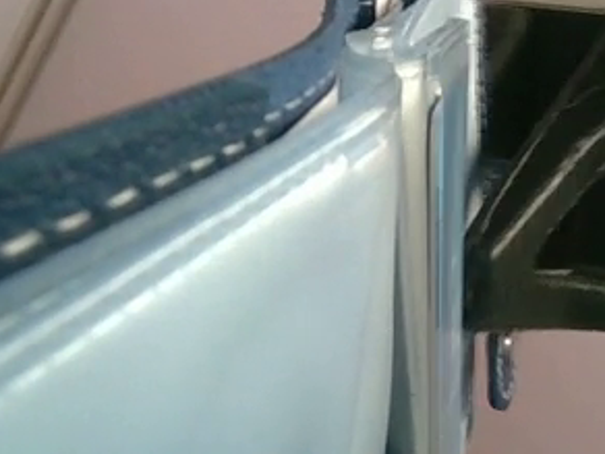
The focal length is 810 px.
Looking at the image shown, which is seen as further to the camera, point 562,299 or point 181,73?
point 181,73

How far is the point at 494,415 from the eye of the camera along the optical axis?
0.792 m

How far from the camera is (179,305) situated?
0.069 m

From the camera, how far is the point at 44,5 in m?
0.868

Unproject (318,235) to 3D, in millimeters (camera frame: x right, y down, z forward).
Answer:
(2, 1, 84)

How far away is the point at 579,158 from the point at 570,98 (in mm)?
17

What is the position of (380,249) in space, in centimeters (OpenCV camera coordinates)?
(0.9, 0.3, 9.7)

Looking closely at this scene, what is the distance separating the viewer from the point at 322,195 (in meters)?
0.084

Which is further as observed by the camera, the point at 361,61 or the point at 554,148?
the point at 554,148

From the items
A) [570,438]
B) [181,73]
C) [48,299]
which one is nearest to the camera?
[48,299]

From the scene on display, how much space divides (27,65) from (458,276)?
0.850 metres

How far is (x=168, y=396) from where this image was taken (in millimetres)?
70

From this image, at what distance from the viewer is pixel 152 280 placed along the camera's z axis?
0.067 m

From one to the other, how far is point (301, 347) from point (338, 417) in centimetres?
1.2

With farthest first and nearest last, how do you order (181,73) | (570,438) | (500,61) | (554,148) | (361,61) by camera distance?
1. (181,73)
2. (570,438)
3. (500,61)
4. (554,148)
5. (361,61)

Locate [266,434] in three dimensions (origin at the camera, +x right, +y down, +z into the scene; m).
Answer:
(-0.003, 0.021, 0.081)

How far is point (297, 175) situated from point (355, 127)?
0.042 ft

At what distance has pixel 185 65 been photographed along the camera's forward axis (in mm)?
847

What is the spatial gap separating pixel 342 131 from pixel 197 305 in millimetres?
28

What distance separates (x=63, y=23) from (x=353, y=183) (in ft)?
2.798

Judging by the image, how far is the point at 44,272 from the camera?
0.061m

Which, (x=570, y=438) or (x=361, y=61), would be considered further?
(x=570, y=438)

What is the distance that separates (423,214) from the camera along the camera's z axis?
0.333ft
